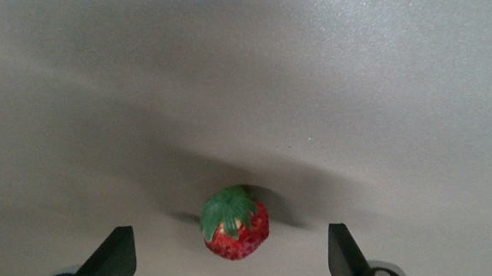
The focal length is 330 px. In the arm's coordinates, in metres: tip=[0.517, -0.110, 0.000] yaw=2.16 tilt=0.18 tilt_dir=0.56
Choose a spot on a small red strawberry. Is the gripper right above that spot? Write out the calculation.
Small red strawberry: at (234, 219)
Spot straight below the gripper: (233, 240)
Offset right in the picture ≈ 0.003 m
Offset up in the picture ≈ 0.024 m
Picture right, in the arm's axes = (cos(yaw), sin(yaw)) = (cos(2.16), sin(2.16)) = (-0.556, 0.831)
Picture up, in the arm's axes = (-sin(yaw), cos(yaw)) = (-0.831, -0.556)
Move = offset right · picture right + offset up · picture up = 0.003 · (-0.556, 0.831) + 0.024 · (-0.831, -0.556) = (-0.022, -0.011) m
Goal = tip + move = (0.517, -0.110) + (-0.022, -0.011) = (0.495, -0.121) m
Length of the move = √((-0.022)² + (-0.011)²) = 0.025 m
Lined up (within 0.02 m)? 0.025 ≥ 0.02, so no
